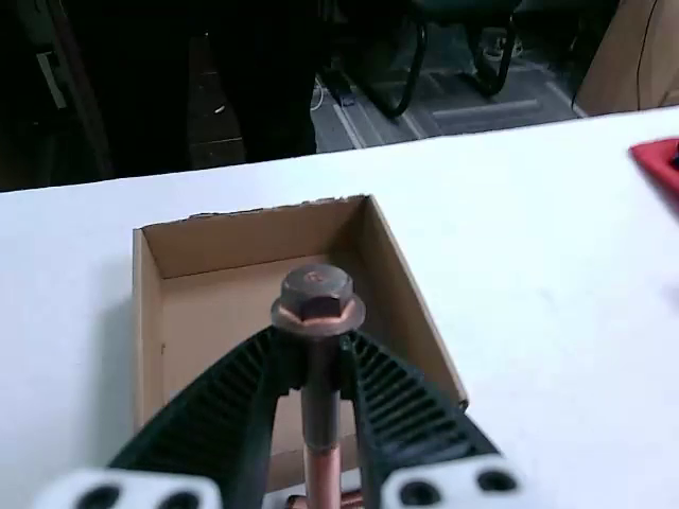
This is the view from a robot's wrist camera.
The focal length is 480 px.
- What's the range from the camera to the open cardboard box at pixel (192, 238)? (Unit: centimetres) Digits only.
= 31.0
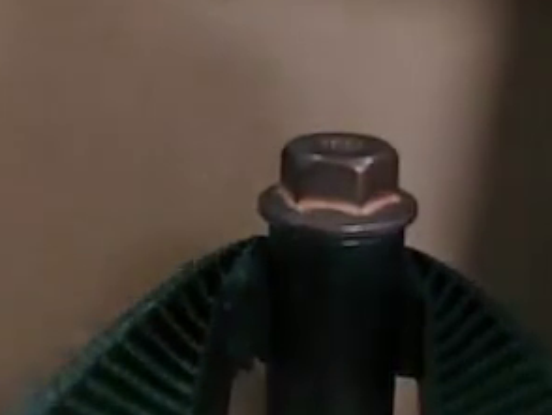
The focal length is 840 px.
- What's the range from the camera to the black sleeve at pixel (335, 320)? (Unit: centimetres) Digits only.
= 11.9
